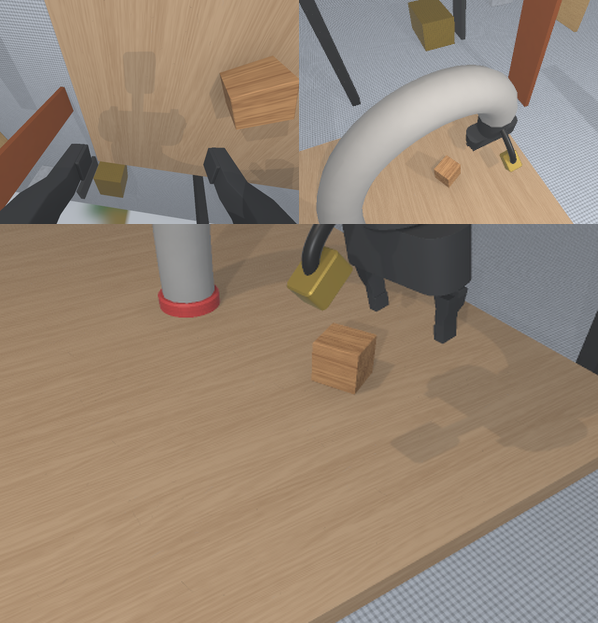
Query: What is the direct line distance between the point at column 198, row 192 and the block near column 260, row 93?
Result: 1.546 m
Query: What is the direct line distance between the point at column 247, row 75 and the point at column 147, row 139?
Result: 0.206 m
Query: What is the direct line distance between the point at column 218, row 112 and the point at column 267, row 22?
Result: 0.129 m
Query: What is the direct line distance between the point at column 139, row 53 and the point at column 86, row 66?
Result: 0.081 m
